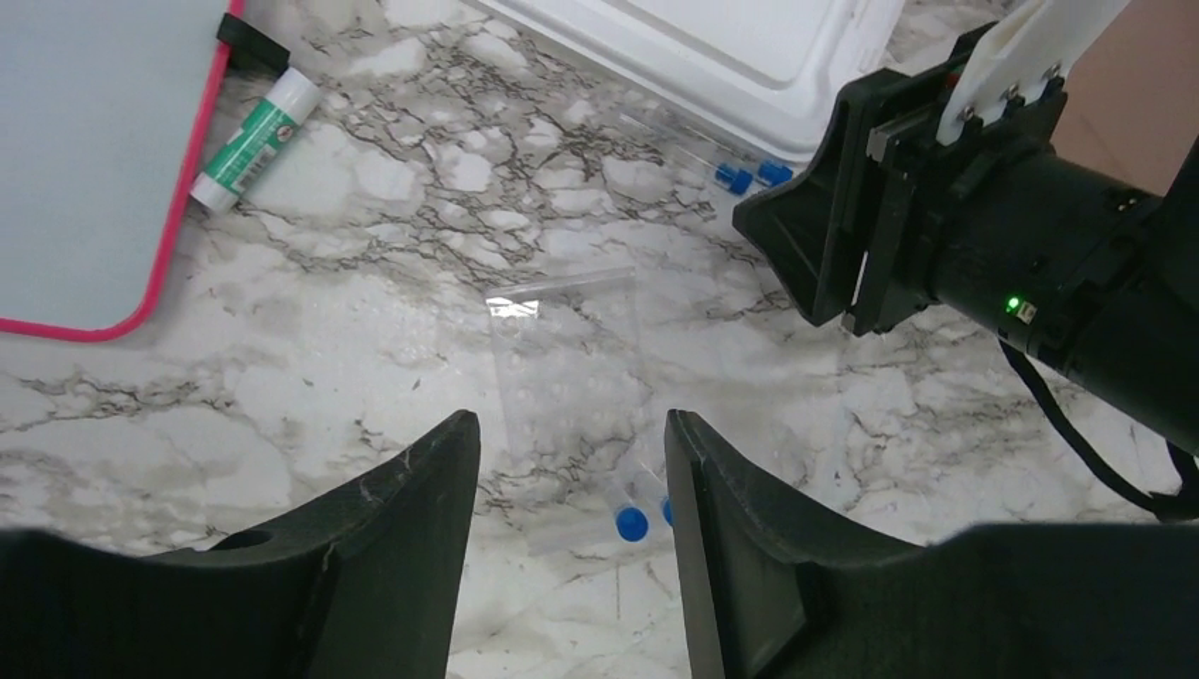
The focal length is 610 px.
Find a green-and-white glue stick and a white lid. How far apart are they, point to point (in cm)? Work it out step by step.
Green-and-white glue stick: at (272, 123), depth ≈ 30.1 cm
White lid: at (751, 62), depth ≈ 33.6 cm
Difference in the image plane ≈ 25.0 cm
Depth difference = 33.6 − 30.1 = 3.5 cm
Total distance = √(difference in the image plane² + depth difference²) = √(25.0² + 3.5²) = 25.2 cm
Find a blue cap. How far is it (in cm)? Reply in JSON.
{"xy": [631, 517], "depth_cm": 25.2}
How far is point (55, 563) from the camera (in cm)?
3.5
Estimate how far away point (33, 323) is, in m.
0.261
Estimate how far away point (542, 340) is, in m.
0.332
